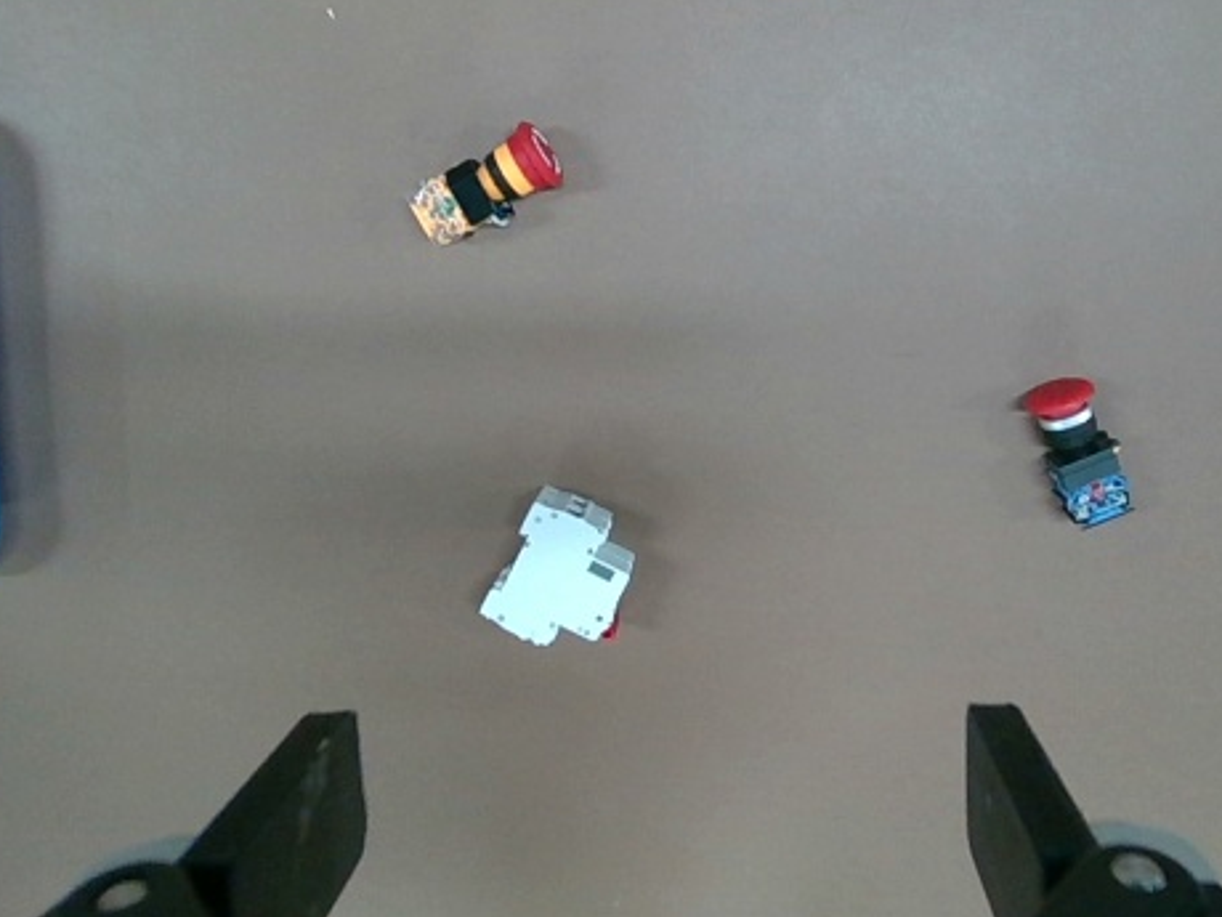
What's the biggest dimension of the white plastic circuit breaker at x=569, y=575?
=> 8.3 centimetres
Planning a pinch grasp: is the white plastic circuit breaker at x=569, y=575 narrower than the 10 centimetres finger gap? Return a boolean.
=> true
How far off is the white plastic circuit breaker at x=569, y=575 from whoever took this picture?
=> 56.7 centimetres
